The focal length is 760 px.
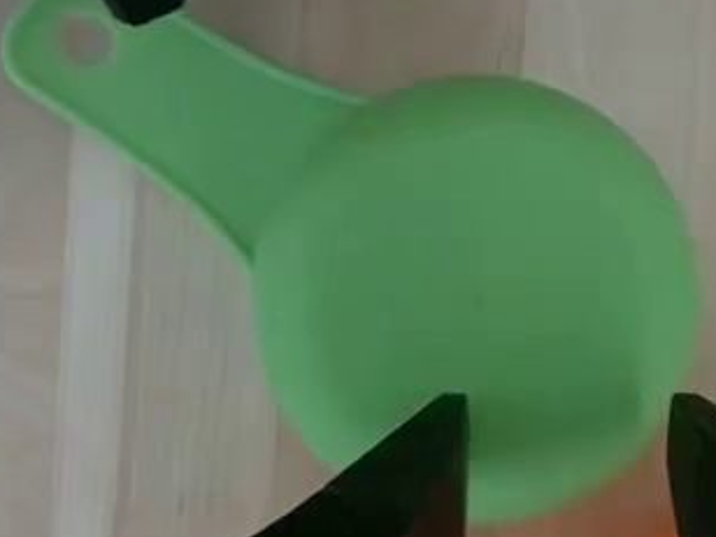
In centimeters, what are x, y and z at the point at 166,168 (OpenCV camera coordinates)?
(-3.9, -2.1, 16.8)

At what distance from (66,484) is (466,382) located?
100 mm

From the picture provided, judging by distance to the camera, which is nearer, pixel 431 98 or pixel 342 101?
pixel 431 98

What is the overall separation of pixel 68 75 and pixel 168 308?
0.175ft

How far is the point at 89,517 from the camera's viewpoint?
0.554 feet

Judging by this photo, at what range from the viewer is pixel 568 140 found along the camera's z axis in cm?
11.0

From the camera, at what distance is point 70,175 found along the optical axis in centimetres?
17.2

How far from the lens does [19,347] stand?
0.17 m

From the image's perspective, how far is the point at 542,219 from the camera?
11.0cm

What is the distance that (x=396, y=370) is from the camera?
0.11 metres

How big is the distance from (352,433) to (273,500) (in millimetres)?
55

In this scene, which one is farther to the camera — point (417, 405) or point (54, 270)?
point (54, 270)

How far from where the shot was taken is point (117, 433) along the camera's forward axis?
0.553 ft

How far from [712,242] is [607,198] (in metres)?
0.06

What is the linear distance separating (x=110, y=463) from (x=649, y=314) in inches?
4.64

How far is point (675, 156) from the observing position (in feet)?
0.50

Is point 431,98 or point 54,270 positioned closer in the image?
point 431,98

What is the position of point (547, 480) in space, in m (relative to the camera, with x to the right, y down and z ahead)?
(0.029, 0.032, 0.110)

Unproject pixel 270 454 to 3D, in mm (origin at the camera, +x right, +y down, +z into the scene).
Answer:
(-18, 39, 164)

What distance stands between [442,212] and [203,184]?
0.07 meters

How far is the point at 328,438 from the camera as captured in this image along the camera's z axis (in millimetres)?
119
